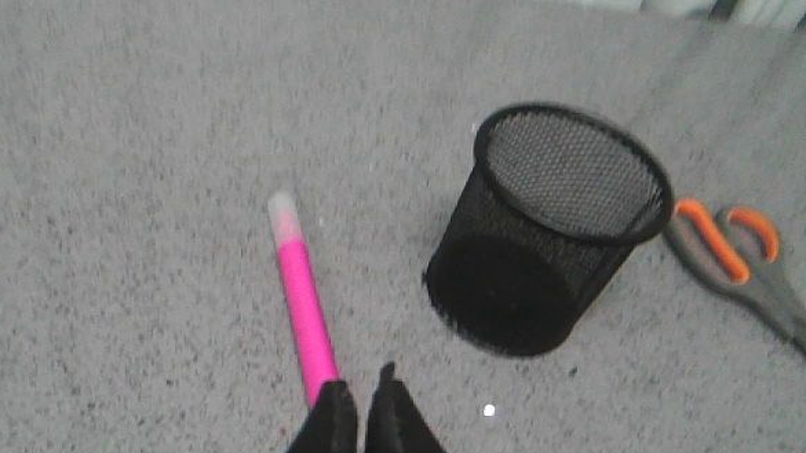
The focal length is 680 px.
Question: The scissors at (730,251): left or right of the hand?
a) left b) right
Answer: b

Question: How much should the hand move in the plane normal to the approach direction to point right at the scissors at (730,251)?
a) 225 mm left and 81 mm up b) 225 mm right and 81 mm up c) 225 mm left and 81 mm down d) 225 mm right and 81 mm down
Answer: d

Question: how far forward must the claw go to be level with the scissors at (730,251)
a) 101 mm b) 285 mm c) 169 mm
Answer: b

